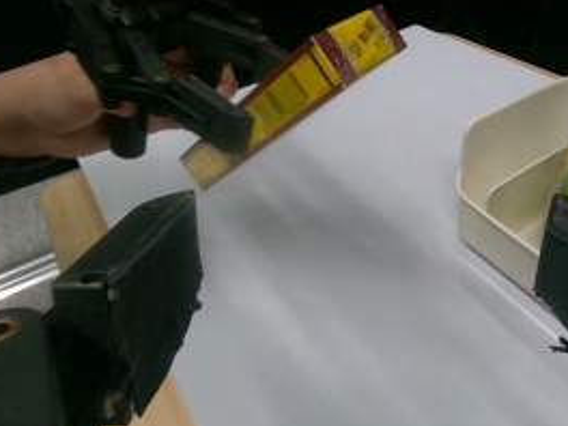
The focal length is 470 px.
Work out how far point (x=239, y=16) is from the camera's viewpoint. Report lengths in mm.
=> 285mm
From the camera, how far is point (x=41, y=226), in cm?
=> 149.0cm
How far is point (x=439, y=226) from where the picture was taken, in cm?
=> 36.9cm
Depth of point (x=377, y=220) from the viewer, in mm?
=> 385mm
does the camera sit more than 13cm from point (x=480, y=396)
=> yes
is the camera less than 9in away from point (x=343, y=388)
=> no
